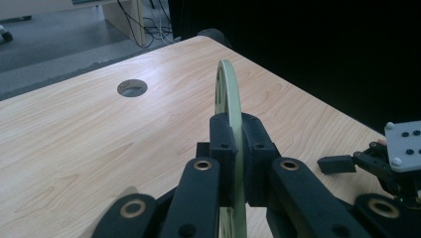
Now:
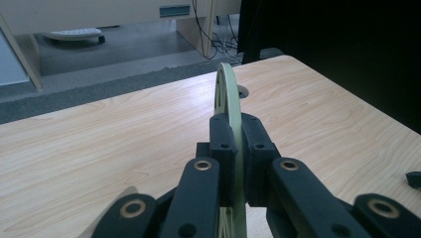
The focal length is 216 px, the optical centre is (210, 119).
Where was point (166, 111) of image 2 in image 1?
[24, 130]
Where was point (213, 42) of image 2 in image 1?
[148, 28]
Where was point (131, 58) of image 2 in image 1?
[51, 56]
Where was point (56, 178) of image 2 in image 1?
out of view
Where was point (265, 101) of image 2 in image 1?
[167, 95]
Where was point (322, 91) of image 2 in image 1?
[237, 74]
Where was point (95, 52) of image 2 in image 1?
[1, 53]
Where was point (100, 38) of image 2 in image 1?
[5, 35]
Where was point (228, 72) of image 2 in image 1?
moved
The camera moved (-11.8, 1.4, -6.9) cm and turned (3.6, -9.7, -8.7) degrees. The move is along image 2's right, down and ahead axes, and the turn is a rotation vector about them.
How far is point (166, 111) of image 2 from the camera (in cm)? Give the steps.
Match in image 1: (24, 130)
Lens distortion: small
Corrected for the turn = (24, 130) rotated by (-3.6, 9.7, 8.7) degrees = (79, 119)
Parallax in x = 79 - 166 = -87 px
Pixels from centre = 79 - 210 = -131 px
Depth = (focal length × move right - pixels from centre × move ahead) / parallax = (216 × (-11.8) - (-131) × (-6.9)) / (-87) = (-2548.8 - 903.9) / (-87) = -3452.7 / (-87) = 39.7 cm
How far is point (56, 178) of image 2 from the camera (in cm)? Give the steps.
Match in image 1: out of view, so can't triangulate
Estimated depth ≈ 27.8 cm
